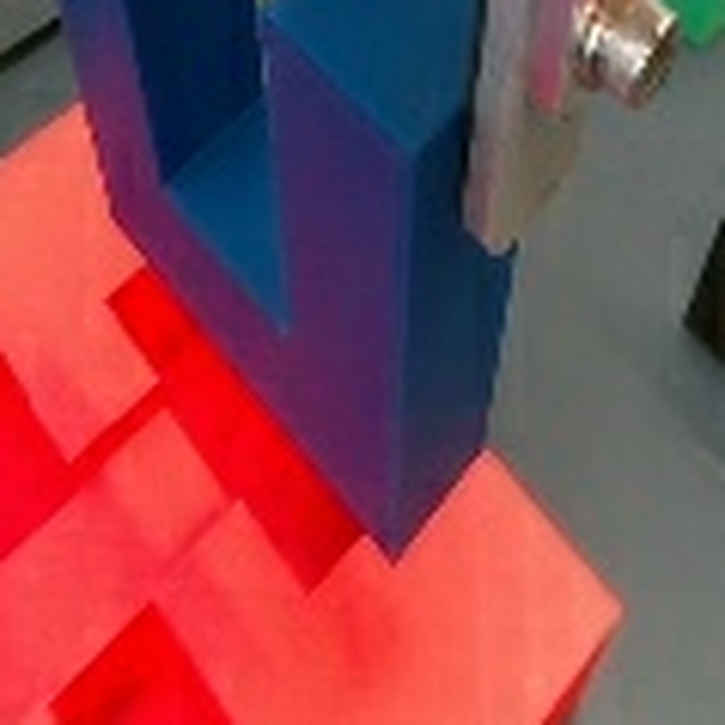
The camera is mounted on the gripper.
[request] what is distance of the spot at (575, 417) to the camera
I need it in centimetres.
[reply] 36.3
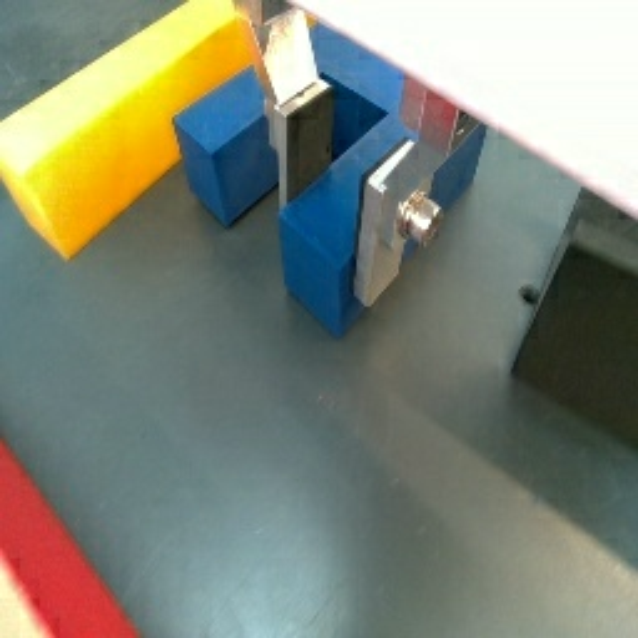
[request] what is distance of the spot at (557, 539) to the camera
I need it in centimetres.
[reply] 11.2
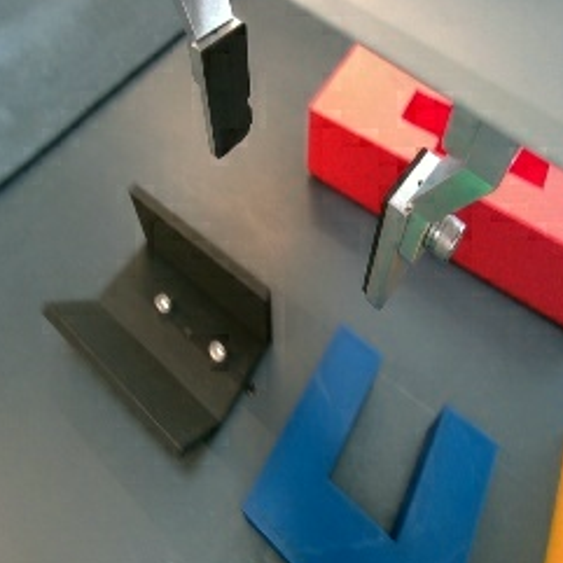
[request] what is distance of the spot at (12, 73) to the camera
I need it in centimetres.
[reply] 32.8
